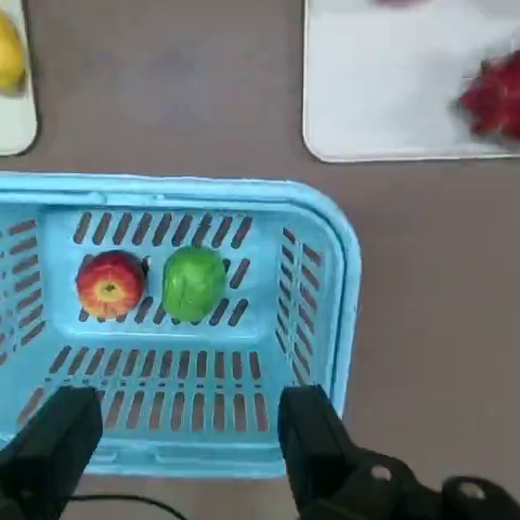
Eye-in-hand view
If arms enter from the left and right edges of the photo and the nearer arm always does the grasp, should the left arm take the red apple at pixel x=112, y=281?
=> yes
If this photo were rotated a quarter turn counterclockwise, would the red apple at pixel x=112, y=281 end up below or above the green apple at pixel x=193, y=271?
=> below
